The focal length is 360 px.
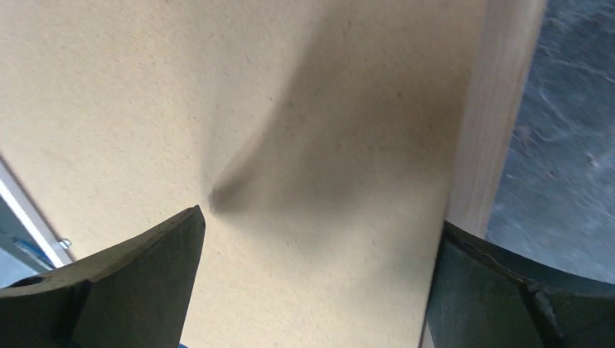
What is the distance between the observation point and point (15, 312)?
5.4cm

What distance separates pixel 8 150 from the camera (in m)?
0.244

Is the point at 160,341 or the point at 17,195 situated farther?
the point at 17,195

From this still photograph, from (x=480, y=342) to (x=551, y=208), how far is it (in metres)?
0.082

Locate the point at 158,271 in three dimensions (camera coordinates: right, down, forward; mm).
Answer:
(-43, 28, 104)

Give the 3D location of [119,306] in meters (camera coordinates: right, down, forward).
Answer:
(-0.044, 0.031, 0.084)

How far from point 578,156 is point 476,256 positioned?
2.71 inches

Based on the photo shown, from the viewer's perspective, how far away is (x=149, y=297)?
99mm

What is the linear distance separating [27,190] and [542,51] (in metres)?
0.329

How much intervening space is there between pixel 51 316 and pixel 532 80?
0.468ft

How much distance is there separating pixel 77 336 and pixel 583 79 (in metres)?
0.151

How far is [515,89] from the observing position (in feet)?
0.372

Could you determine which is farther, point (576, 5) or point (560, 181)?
point (560, 181)

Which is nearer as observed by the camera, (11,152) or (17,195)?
(11,152)

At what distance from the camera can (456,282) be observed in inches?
3.97

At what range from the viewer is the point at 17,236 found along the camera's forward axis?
36.9 cm

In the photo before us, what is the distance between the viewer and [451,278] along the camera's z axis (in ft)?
0.342

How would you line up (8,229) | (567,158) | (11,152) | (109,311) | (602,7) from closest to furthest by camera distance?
(109,311) → (602,7) → (567,158) → (11,152) → (8,229)

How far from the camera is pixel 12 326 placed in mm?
54

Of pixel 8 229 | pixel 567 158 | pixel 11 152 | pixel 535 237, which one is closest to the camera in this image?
pixel 567 158

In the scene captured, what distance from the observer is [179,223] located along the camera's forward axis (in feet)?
0.401

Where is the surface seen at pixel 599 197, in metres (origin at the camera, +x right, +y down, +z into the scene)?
(0.109, 0.009, 0.132)

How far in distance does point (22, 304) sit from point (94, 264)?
0.032 meters
